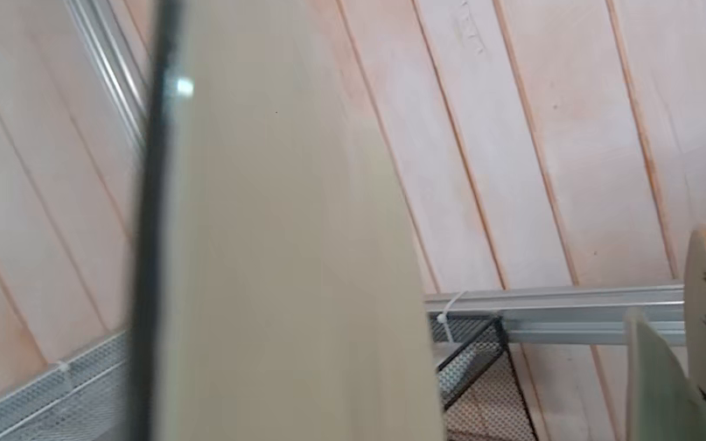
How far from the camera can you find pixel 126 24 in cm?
78.3

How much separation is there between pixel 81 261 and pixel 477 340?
47.9 cm

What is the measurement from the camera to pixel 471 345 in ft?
1.402

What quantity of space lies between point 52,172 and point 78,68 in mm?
116

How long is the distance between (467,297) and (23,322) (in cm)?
47.5

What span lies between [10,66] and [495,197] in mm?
531

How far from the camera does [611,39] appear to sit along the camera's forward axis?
369 millimetres

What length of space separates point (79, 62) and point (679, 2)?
0.627m

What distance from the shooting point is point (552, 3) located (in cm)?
38.9

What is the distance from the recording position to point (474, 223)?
49.6cm

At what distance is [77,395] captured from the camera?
0.633 meters

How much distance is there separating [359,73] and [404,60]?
0.174 feet

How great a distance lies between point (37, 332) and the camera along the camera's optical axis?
2.162 ft

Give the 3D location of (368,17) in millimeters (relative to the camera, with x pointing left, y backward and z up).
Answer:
(-15, -502, 155)

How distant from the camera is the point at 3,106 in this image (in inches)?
26.05

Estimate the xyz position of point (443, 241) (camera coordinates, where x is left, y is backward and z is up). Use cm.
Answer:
(-8.3, -53.0, -1.9)

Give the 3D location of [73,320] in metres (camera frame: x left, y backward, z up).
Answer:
(0.311, -0.681, -0.108)

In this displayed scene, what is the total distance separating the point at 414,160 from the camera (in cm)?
52.2
